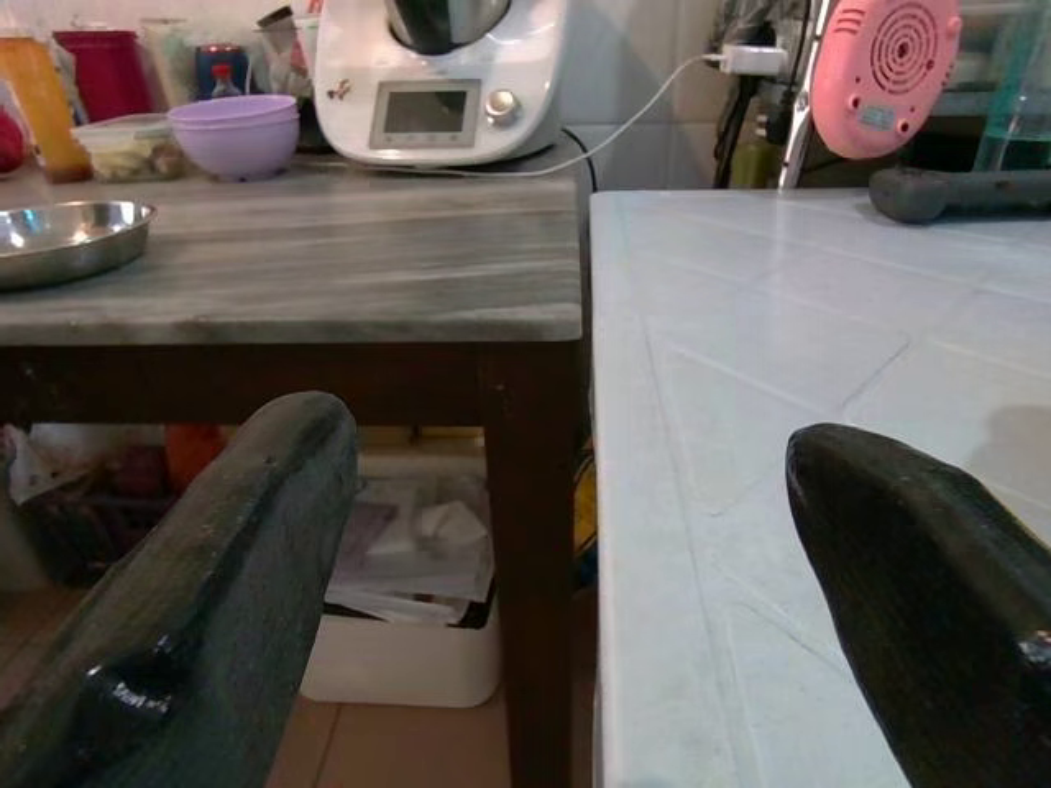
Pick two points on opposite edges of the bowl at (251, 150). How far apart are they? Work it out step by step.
Actual size ≈ 11.8 cm
Opposite edges: (186, 154), (294, 148)
Size in pixels = √((294 - 186)² + (154 - 148)²) = 108 px
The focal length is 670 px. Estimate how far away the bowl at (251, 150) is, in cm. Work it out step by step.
Distance = focal length × actual size / size in pixels = 670 × 11.8 / 108 = 73.2 cm
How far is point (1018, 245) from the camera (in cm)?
47.9
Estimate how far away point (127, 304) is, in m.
0.426
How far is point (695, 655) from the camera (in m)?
0.174
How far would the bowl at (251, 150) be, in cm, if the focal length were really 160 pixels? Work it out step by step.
Distance = focal length × actual size / size in pixels = 160 × 11.8 / 108 = 17.5 cm
